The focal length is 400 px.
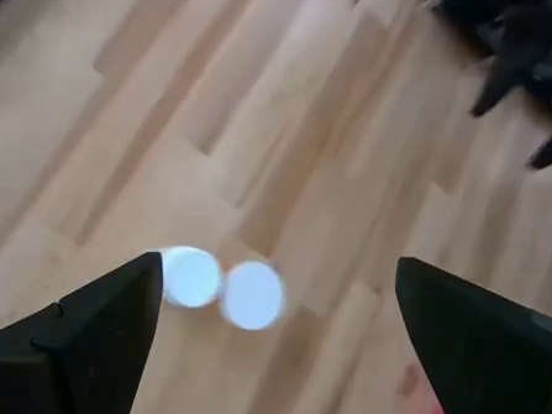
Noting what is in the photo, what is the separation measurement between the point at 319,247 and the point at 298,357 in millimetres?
99

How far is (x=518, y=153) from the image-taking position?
1.725 feet

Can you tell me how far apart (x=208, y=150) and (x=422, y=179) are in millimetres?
243

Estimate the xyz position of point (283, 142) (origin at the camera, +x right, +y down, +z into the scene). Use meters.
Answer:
(0.006, -0.059, 0.367)

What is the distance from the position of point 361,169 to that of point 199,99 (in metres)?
0.174

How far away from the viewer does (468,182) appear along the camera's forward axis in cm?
47.7

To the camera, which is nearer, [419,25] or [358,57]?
[358,57]

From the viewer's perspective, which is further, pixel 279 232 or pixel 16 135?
pixel 279 232

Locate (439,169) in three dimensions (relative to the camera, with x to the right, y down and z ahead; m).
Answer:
(0.180, -0.041, 0.456)

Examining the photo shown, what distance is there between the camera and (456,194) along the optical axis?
46.5 centimetres

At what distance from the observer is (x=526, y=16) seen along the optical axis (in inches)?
11.29

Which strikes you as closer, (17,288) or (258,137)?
(17,288)

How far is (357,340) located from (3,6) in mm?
397

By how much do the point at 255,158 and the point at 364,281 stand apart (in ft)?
0.524

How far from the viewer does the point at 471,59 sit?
1.651 ft

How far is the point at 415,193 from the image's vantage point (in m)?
0.436

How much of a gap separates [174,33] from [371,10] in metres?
0.226

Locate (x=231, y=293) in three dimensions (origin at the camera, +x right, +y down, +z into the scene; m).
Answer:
(-0.029, 0.056, 0.259)

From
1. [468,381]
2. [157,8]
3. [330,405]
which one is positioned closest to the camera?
[468,381]

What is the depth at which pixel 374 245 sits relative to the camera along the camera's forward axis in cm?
40.3

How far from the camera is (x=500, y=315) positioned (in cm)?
7.5

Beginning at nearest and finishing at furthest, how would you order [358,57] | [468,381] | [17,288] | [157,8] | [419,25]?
1. [468,381]
2. [17,288]
3. [157,8]
4. [358,57]
5. [419,25]

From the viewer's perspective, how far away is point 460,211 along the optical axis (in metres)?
0.465
